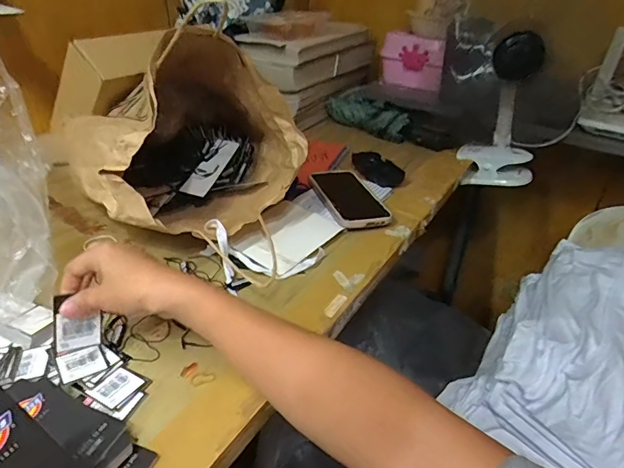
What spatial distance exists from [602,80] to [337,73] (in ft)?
1.709

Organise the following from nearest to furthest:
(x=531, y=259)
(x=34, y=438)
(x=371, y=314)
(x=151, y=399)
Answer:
1. (x=34, y=438)
2. (x=151, y=399)
3. (x=371, y=314)
4. (x=531, y=259)

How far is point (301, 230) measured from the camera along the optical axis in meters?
0.582

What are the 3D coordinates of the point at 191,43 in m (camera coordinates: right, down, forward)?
(-0.174, -0.275, 0.640)

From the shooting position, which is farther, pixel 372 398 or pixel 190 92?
pixel 190 92

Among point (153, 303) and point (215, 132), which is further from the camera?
point (215, 132)

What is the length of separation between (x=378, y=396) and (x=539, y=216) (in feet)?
2.884

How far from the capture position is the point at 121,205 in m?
0.477

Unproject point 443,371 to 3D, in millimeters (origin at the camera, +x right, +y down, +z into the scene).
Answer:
(331, 347, 1116)

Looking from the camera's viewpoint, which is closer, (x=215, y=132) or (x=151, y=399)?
(x=151, y=399)

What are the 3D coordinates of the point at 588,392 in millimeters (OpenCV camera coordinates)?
(372, 213, 594)

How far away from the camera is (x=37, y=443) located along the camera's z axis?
0.262 meters

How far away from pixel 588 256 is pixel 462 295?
0.541 m

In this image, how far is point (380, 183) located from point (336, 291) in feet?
0.910

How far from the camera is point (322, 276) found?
1.701 ft

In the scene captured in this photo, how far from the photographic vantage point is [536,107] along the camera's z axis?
78.7 centimetres

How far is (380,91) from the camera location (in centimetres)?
104.6

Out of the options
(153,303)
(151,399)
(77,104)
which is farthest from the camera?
(77,104)

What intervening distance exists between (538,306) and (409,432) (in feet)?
1.814

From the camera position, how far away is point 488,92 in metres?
0.780

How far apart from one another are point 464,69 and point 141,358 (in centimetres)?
70.2

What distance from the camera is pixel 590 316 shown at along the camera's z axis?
664 millimetres

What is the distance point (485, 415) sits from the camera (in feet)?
2.196
